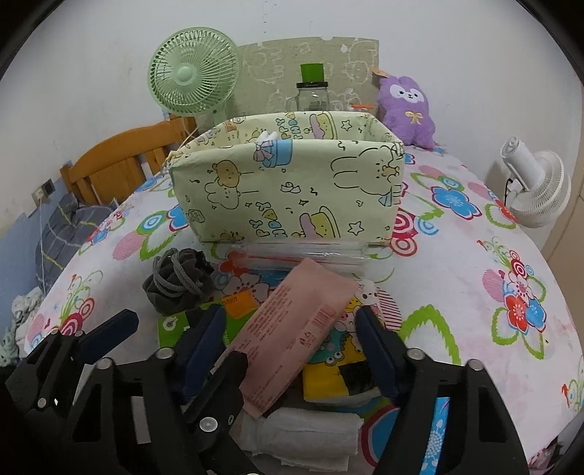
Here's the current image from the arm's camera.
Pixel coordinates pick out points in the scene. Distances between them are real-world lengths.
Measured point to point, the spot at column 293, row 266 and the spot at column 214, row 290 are 71 mm apart.
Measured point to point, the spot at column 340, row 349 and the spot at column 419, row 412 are 68 mm apart.
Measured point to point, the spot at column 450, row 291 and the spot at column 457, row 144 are 654 mm apart.
